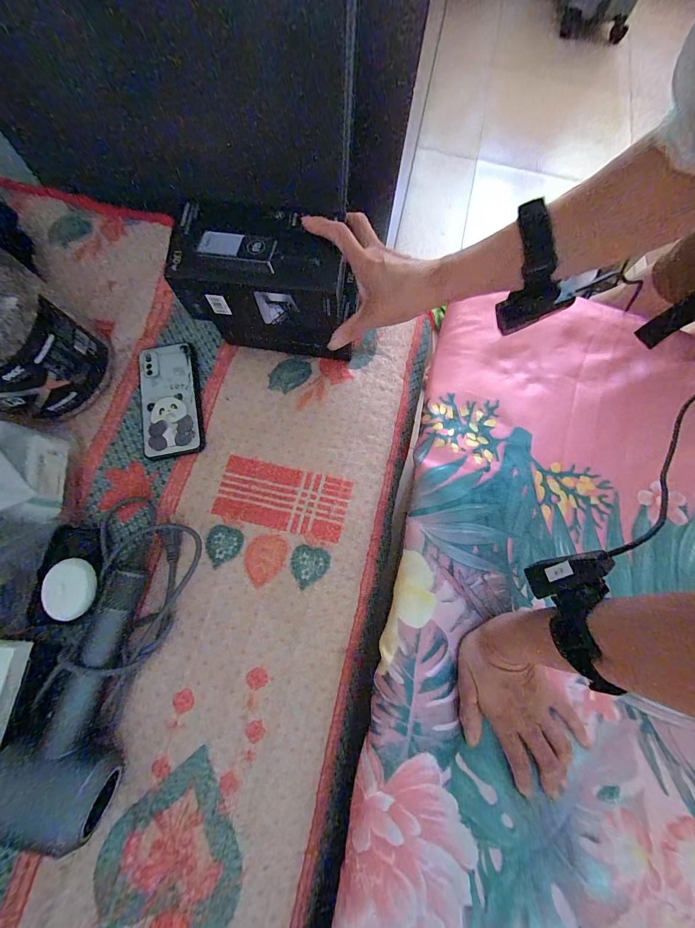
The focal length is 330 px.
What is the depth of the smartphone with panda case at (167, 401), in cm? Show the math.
Edge pixels: (164, 345), (176, 457)
Real size: about 15.3 cm
Apparent size = sqrt((176 - 164)^2 + (457 - 345)^2) = 113 px
Distance = focal length * real size / apparent size = 330 * 15.3 / 113 = 44.7 cm
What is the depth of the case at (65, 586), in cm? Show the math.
Edge pixels: (68, 558), (68, 622)
Real size: about 7.0 cm
Apparent size = 622 - 558 = 64 px
Distance = focal length * real size / apparent size = 330 * 7.0 / 64 = 36.1 cm
